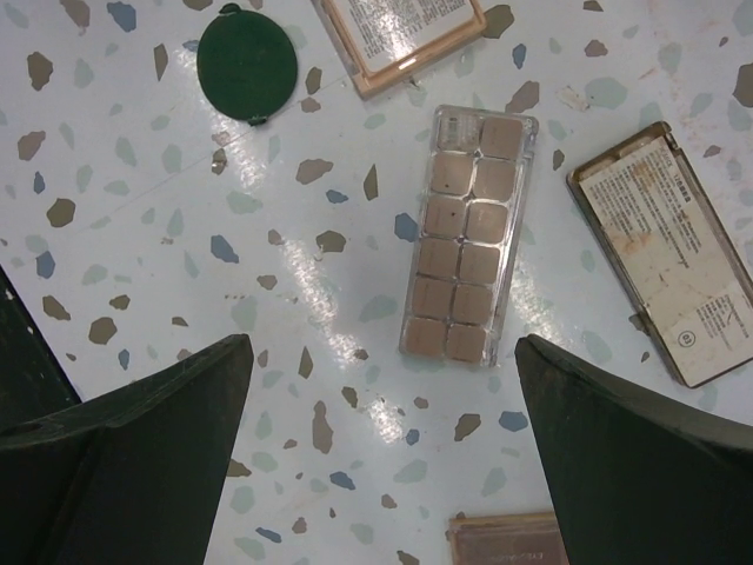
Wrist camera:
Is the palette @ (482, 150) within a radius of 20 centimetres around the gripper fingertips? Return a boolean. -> true
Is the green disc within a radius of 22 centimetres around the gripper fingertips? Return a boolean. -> true
